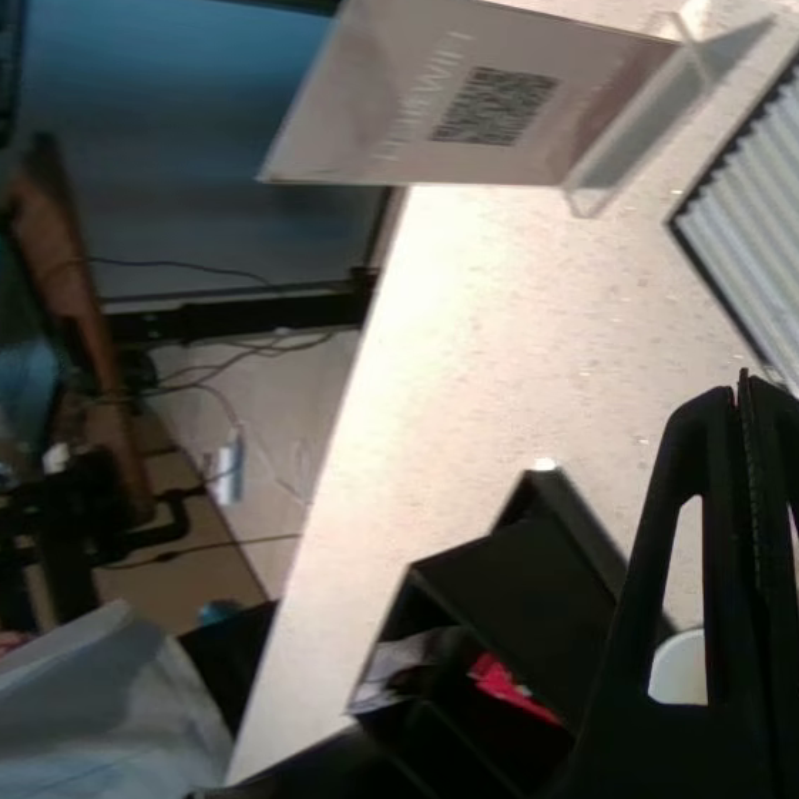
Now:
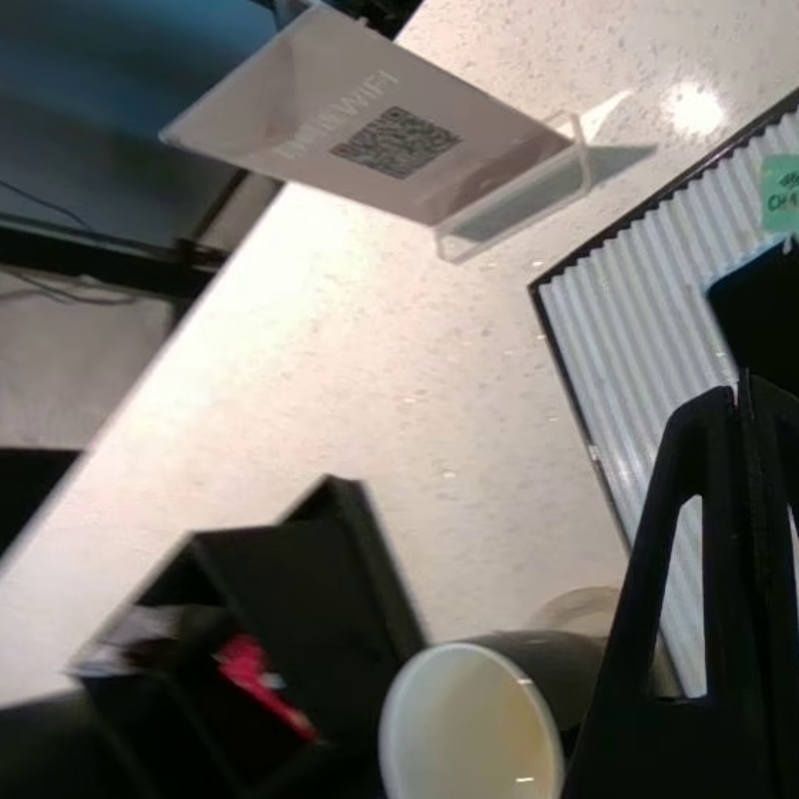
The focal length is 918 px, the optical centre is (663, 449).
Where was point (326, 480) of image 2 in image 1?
[525, 477]
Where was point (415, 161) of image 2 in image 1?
[518, 121]
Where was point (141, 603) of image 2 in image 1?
[385, 638]
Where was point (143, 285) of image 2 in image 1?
[332, 321]
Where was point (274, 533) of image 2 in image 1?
[487, 544]
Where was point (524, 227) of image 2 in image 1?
[653, 156]
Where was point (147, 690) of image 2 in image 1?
[416, 716]
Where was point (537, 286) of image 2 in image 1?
[676, 220]
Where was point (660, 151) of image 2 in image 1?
[779, 20]
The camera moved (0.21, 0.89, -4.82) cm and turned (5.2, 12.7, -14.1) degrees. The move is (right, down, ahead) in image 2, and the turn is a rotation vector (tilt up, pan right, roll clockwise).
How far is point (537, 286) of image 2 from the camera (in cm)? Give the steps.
Same point in image 1: (676, 220)
Lens distortion: small
With the camera's turn undone = (676, 220) rotated by (-5.2, -12.7, 14.1) degrees = (519, 289)
Disparity in x = 519 − 537 = -18 px
Pixels from centre = 519 − 663 = -144 px
Depth = (focal length × move right − pixels from centre × move ahead) ÷ disparity = (918 × 0.21 − (-144) × (-4.82)) ÷ (-18) = (192.78 − 694.08) ÷ (-18) = -501.3 ÷ (-18) = 27.9 cm
